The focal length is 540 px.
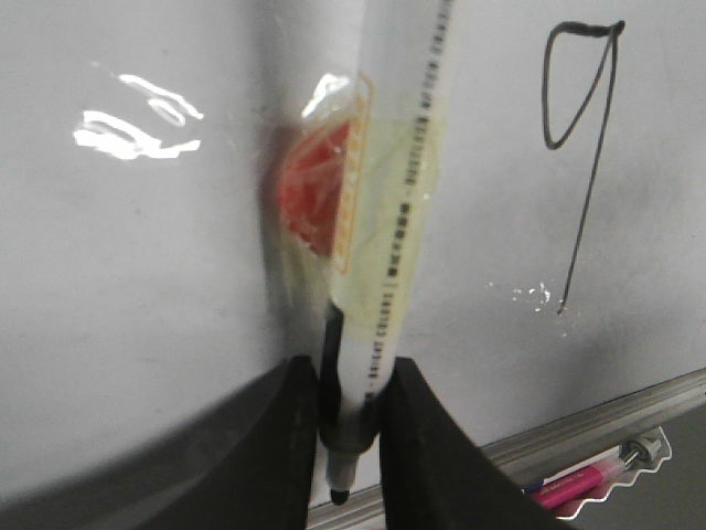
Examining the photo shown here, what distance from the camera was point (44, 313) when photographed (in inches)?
3.90

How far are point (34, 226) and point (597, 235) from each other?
6.63 inches

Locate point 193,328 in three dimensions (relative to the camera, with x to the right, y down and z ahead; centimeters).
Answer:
(-3.4, 1.8, 11.6)

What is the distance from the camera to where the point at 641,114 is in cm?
18.2

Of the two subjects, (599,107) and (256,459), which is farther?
(599,107)

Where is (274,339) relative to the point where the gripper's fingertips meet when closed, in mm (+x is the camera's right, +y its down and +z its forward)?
(-18, -10, 12)

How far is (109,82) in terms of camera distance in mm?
91

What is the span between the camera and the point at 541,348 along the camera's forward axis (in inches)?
7.51

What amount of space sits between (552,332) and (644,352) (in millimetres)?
74

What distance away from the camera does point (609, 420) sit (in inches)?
8.99

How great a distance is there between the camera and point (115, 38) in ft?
0.295

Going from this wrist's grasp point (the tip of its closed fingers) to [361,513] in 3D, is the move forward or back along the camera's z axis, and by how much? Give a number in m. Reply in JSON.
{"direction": "forward", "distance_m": 0.042}

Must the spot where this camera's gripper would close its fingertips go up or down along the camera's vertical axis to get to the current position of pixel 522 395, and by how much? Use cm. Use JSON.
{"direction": "down", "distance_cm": 2.1}

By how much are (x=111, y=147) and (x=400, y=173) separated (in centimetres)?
5.0

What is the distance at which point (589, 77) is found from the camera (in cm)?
16.1

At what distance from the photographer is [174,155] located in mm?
102

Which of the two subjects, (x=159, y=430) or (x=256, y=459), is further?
(x=159, y=430)

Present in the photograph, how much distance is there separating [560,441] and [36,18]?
0.211 m

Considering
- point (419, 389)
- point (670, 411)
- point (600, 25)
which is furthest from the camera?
point (670, 411)

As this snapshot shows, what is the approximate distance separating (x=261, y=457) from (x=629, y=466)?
1.687 ft

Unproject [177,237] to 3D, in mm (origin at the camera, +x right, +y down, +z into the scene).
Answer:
(-35, -1, 107)

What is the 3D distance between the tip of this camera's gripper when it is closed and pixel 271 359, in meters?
0.024

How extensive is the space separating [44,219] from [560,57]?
0.437 ft

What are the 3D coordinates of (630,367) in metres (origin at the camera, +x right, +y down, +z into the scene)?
(0.118, 0.053, 0.234)

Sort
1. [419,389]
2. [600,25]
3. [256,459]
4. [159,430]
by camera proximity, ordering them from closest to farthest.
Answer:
[256,459]
[419,389]
[159,430]
[600,25]

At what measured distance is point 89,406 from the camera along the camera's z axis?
4.31 inches
